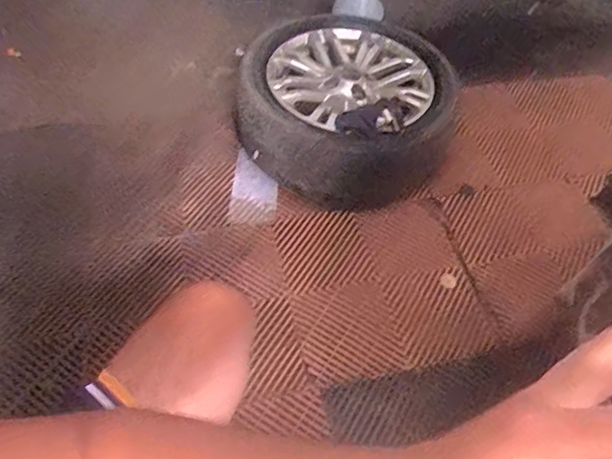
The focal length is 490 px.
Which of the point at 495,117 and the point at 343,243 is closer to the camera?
the point at 343,243

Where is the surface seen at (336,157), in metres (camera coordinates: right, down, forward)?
(0.065, -0.155, 1.065)

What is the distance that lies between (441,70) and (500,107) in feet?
1.048

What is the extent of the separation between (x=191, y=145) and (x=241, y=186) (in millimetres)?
195

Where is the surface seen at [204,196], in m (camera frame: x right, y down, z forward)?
(-0.245, -0.081, 1.192)

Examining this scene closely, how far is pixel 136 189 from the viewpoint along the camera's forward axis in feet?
3.860

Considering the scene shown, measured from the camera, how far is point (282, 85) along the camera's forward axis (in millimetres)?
1182

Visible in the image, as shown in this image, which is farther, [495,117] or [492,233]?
[495,117]

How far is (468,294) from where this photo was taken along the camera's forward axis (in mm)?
1077

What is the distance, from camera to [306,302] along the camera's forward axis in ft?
3.400

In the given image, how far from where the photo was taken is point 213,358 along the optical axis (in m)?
0.599

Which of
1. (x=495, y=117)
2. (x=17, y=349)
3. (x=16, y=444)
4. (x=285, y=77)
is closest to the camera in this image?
(x=16, y=444)

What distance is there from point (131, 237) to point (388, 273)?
22.48 inches

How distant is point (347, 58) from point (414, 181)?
1.209ft

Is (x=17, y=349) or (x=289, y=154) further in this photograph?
(x=289, y=154)

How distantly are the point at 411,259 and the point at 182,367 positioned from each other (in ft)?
2.166

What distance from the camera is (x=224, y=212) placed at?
1171 millimetres

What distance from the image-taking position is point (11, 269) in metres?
1.029

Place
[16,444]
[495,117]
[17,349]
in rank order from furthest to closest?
[495,117] > [17,349] > [16,444]

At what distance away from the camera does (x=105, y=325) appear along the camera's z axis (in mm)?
982

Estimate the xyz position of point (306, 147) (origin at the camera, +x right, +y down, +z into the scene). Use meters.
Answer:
(0.001, -0.179, 1.080)

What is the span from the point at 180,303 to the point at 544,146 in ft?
3.863

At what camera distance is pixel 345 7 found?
143.8 centimetres
